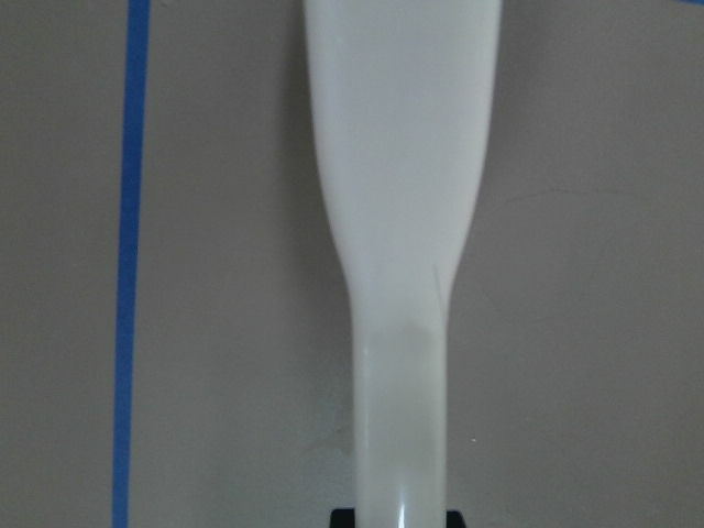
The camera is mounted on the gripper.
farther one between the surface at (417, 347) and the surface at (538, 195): surface at (538, 195)
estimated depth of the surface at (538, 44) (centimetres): 22.5
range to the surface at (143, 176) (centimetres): 25.0
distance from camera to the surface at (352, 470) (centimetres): 29.4
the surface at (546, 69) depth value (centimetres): 22.8
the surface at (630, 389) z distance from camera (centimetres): 27.3
